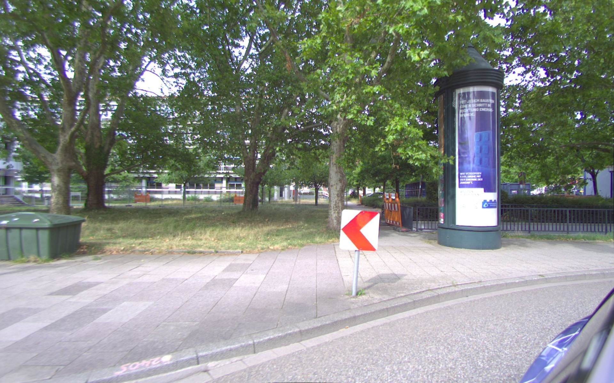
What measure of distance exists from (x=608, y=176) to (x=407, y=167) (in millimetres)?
13912

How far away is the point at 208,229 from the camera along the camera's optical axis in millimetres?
11423

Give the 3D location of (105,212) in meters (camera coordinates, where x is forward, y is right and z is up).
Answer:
(19.29, -12.00, -1.44)

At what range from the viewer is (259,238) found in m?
8.80

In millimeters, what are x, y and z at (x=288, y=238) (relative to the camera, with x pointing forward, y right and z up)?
(8627, -397, -1327)

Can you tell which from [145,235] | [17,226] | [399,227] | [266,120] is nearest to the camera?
[17,226]

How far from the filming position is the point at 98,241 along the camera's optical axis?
7678mm

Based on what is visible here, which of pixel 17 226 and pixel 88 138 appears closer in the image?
pixel 17 226

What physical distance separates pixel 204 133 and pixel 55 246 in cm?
878

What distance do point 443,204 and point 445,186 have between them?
18.9 inches

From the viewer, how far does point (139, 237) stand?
8761 mm

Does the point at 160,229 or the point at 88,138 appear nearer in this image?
the point at 160,229

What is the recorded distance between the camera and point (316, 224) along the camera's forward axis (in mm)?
13268

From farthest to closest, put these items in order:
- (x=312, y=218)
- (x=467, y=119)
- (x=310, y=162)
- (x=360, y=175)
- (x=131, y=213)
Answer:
(x=360, y=175), (x=310, y=162), (x=131, y=213), (x=312, y=218), (x=467, y=119)

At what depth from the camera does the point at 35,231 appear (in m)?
6.10

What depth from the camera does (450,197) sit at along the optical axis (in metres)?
8.27

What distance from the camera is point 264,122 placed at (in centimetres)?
1351

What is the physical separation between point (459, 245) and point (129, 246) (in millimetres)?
7852

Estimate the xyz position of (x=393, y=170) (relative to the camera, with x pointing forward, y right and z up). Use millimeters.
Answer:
(30663, 8747, 1596)

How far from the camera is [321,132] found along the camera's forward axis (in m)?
21.7

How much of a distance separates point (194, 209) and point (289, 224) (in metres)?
11.9

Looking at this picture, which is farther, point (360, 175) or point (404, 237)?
point (360, 175)

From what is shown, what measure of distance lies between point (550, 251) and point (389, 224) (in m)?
6.82
